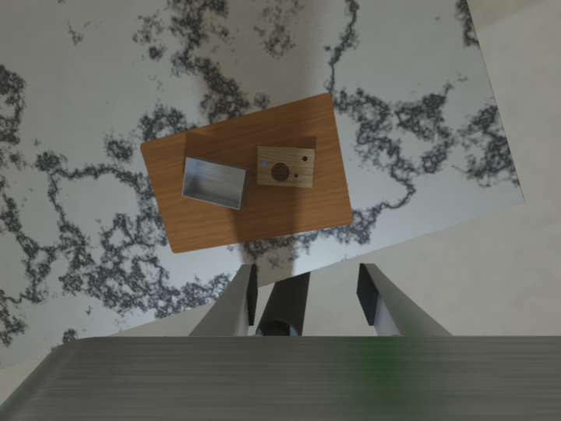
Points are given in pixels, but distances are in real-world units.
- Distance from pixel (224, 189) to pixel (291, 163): 137 mm
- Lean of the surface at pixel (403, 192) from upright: 90°
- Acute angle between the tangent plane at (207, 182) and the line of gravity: 90°
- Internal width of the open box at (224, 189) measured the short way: 64 mm
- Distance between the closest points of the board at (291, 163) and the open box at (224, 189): 13 mm
